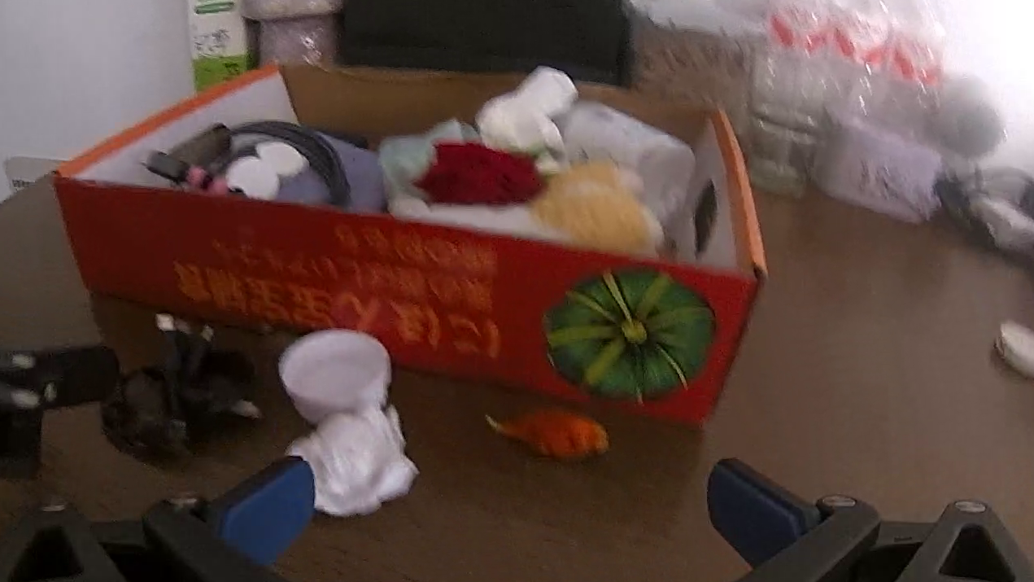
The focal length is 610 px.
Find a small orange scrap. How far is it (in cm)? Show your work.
Location: (559, 435)
Edges: (500, 433), (606, 433)
Apparent span = 606 - 500 = 106 px
Real span: about 3.8 cm
Depth = focal length * real span / apparent span = 610 * 3.8 / 106 = 21.9 cm
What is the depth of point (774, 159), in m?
0.433
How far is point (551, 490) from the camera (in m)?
0.200
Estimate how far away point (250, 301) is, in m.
0.244
